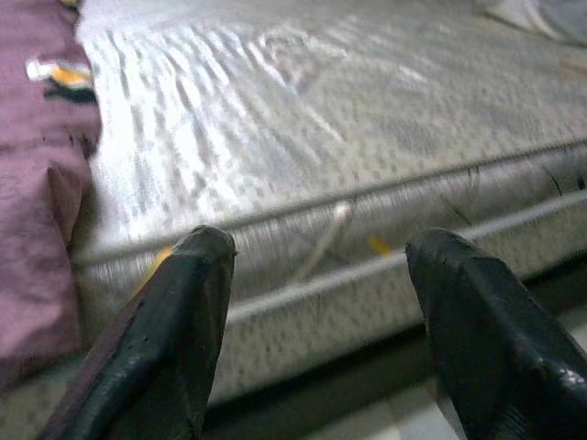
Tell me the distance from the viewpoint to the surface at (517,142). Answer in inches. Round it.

The depth is 17 in.

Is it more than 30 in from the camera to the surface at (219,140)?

No.

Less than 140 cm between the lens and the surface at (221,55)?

Yes.

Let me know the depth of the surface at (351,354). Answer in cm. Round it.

About 45 cm from the camera.

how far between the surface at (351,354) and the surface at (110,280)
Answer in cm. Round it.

I get 30 cm.

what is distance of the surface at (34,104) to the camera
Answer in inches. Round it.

16 in, roughly.

